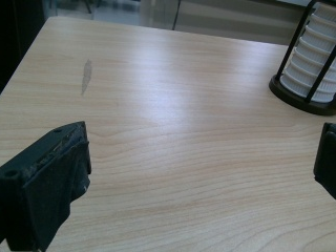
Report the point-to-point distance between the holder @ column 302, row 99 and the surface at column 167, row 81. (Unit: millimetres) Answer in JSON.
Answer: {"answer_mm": 188}
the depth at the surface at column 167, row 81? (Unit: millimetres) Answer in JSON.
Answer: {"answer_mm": 302}
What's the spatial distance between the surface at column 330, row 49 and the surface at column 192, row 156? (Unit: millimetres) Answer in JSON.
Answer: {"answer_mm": 226}
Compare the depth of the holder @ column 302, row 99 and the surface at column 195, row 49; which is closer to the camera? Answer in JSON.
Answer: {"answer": "holder @ column 302, row 99"}
